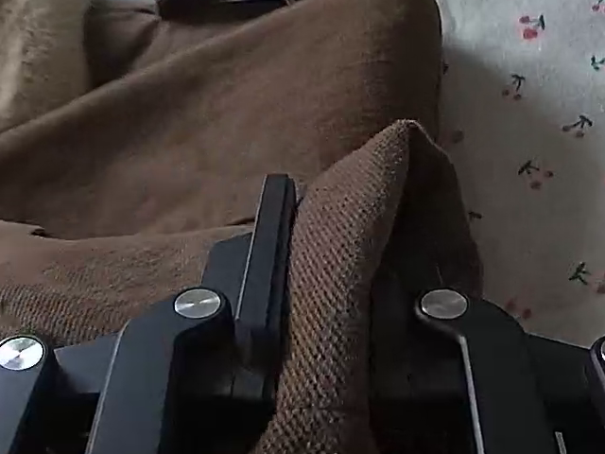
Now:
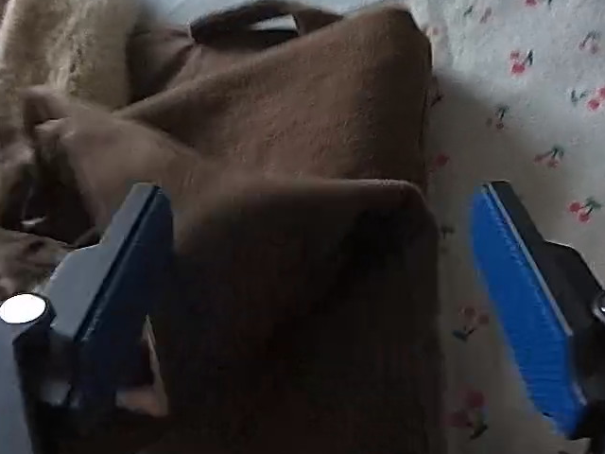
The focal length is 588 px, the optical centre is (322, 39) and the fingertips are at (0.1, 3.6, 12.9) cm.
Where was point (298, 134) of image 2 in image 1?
[296, 103]
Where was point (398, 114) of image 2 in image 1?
[415, 80]
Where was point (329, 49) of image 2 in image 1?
[328, 12]
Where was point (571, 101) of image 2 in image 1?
[592, 67]
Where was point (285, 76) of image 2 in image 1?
[277, 44]
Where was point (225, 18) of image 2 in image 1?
out of view
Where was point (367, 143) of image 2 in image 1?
[383, 110]
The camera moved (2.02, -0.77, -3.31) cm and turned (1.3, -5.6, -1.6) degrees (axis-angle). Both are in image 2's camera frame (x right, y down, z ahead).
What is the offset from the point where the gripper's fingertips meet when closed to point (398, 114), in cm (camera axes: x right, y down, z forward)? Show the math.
Match in image 1: (415, 80)
Lens distortion: small
With the camera's turn undone = (415, 80) rotated by (-1.3, 5.6, 1.6) degrees = (474, 98)
Shift in x = 474 - 398 = 76 px
Pixels from centre = 474 - 322 = 152 px
Depth = (focal length × move right - pixels from centre × move ahead) / shift = (588 × 2.02 - 152 × (-3.31)) / 76 = (1187.76 - (-503.12)) / 76 = 1690.88 / 76 = 22.2 cm
Right of the camera = (x - centre x) × depth / focal length = (398 - 322) × 22.2 / 588 = 2.9 cm
Down from the camera = (y - centre y) × depth / focal length = (114 - 39) × 22.2 / 588 = 2.8 cm
From the fingertips = (right, down, depth) - fingertips = (2.9, 2.8, 22.2) - (0.1, 3.6, 12.9) = (2.8, -0.8, 9.3) cm
Between the fingers? no
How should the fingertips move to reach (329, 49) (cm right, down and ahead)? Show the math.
Match in image 1: (328, 12)
Lens distortion: small
With the camera's turn undone = (328, 12) rotated by (-1.3, 5.6, 1.6) degrees = (386, 26)
Shift in x = 386 - 329 = 57 px
Pixels from centre = 386 - 322 = 64 px
Depth = (focal length × move right - pixels from centre × move ahead) / shift = (588 × 2.02 - 64 × (-3.31)) / 57 = (1187.76 - (-211.84)) / 57 = 1399.6 / 57 = 24.6 cm
Right of the camera = (x - centre x) × depth / focal length = (329 - 322) × 24.6 / 588 = 0.3 cm
Down from the camera = (y - centre y) × depth / focal length = (49 - 39) × 24.6 / 588 = 0.4 cm
From the fingertips = (right, down, depth) - fingertips = (0.3, 0.4, 24.6) - (0.1, 3.6, 12.9) = (0.2, -3.2, 11.7) cm
Between the fingers? no
